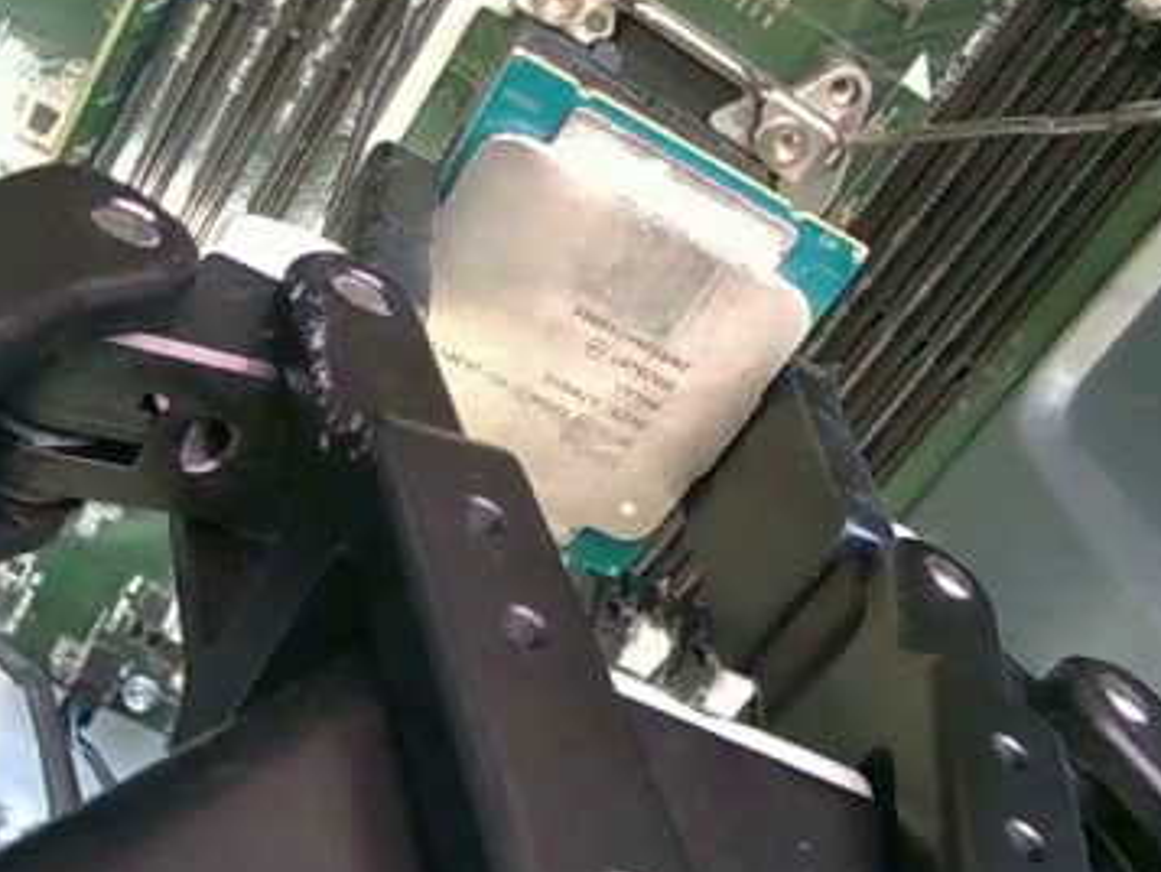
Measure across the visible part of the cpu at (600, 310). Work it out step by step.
Physical size ≈ 4.4 cm
Edge pixels: (443, 185), (744, 424)
Apparent size = √((744 - 443)² + (424 - 185)²) = 384 px
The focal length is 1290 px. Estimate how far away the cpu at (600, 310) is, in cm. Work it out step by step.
Depth = focal length · physical size / apparent size = 1290 · 4.4 / 384 = 14.8 cm
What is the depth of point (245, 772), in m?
0.068
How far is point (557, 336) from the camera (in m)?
0.142
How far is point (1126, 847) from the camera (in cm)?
10.4
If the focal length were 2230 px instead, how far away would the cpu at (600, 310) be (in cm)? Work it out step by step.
Depth = focal length · physical size / apparent size = 2230 · 4.4 / 384 = 25.6 cm
